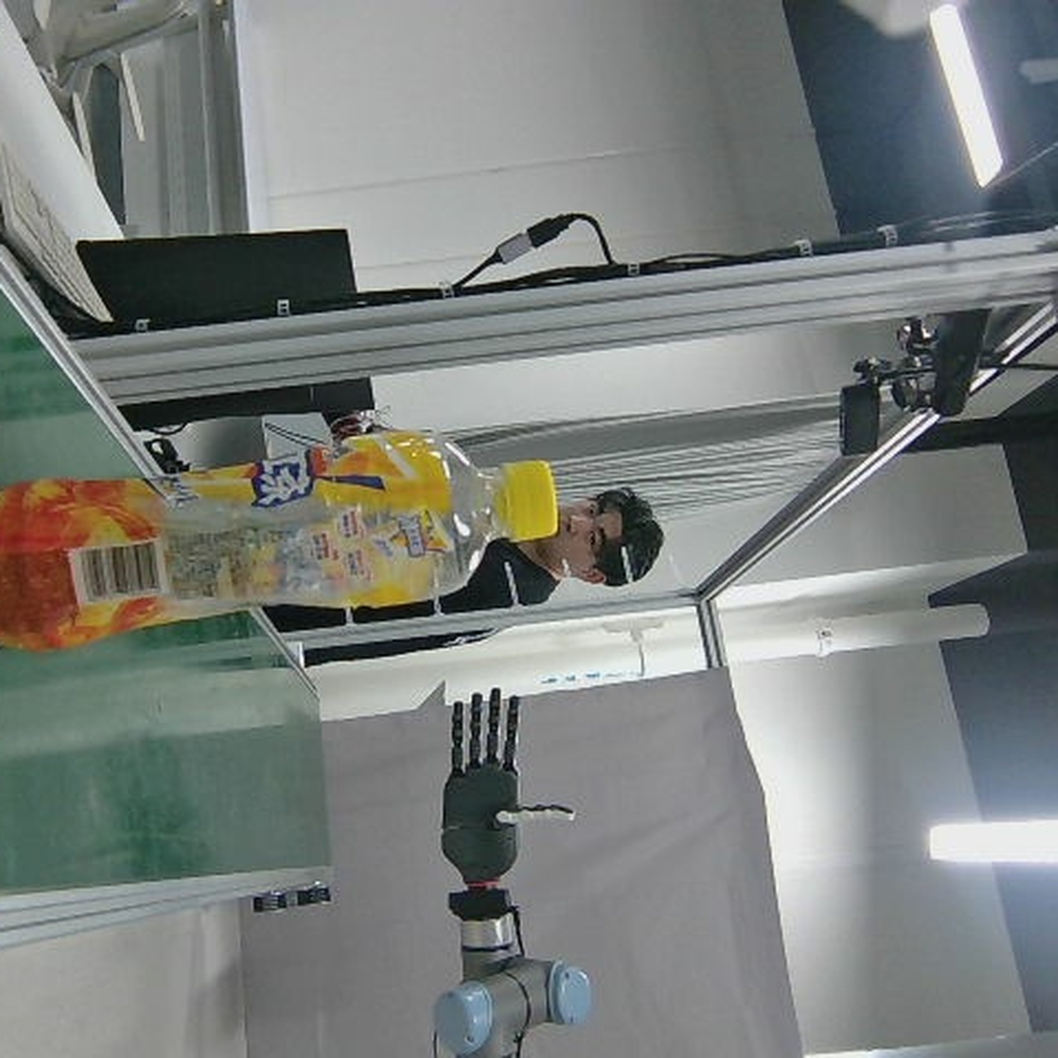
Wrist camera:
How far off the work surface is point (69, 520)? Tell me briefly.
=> It's 3.8cm up.
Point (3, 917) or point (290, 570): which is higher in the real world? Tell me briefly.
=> Point (290, 570) is higher.
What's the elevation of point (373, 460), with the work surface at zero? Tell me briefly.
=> Its height is 15.0cm.
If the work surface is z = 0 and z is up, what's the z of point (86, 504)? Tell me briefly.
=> It's 4.3cm up.
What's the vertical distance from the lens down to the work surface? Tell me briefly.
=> It's 15.9cm up.
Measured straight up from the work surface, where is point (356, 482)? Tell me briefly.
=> Its height is 14.4cm.
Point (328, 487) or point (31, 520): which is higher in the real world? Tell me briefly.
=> It's point (328, 487).
